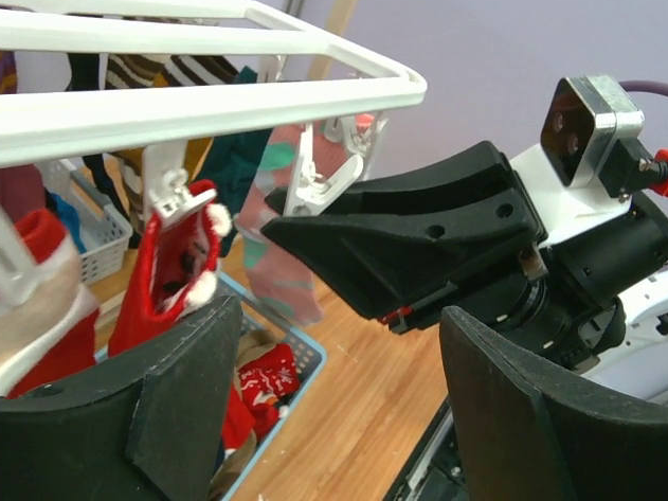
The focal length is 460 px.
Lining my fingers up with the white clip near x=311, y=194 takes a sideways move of 0.6 inches to the left.
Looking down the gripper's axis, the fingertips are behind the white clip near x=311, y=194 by 3.0 inches.
